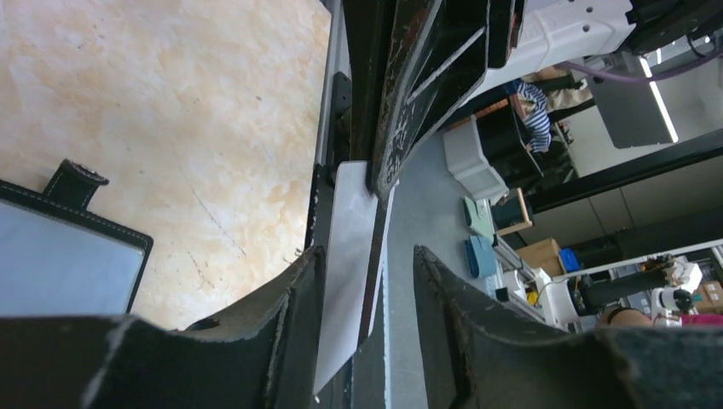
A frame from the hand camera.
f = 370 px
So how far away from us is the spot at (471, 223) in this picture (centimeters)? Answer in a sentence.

The spot at (471, 223) has a depth from the camera of 74.5 centimeters.

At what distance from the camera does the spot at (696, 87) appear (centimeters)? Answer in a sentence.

Relative to the camera, the spot at (696, 87) sits at a depth of 395.3 centimeters.

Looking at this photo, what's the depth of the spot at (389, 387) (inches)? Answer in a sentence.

The spot at (389, 387) lies at roughly 15.1 inches from the camera.

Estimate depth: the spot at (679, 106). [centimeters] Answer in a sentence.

In camera coordinates, the spot at (679, 106) has a depth of 398.5 centimeters.

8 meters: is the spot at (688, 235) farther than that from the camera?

no

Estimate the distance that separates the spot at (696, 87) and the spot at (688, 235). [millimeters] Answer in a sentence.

The spot at (688, 235) lies at a distance from the spot at (696, 87) of about 1619 millimeters.

